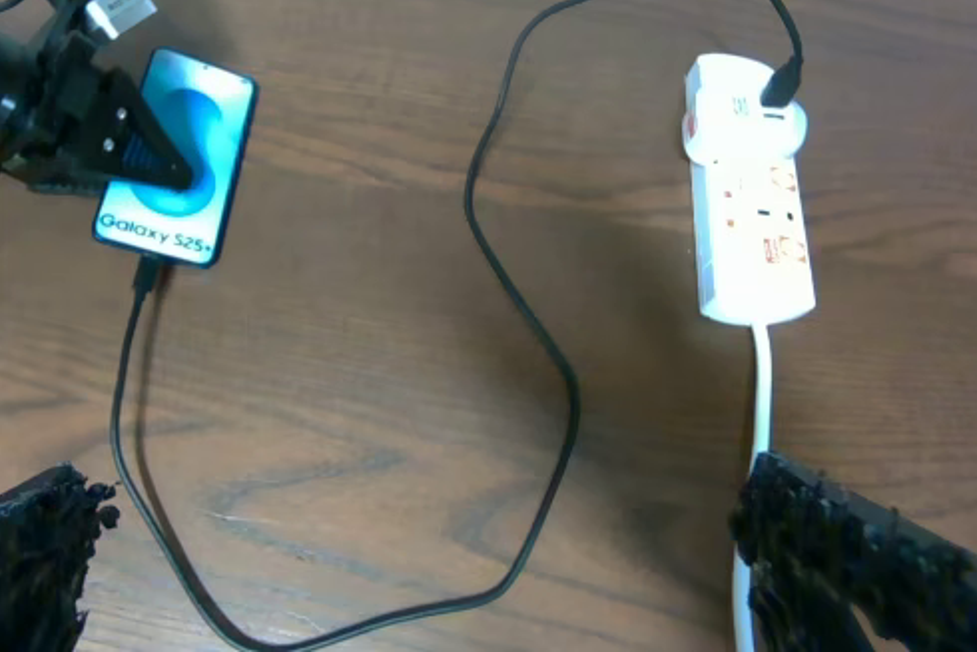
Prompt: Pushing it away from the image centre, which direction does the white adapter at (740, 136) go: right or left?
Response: right

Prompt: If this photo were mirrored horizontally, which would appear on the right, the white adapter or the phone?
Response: the phone

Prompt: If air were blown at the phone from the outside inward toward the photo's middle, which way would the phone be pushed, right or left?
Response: right

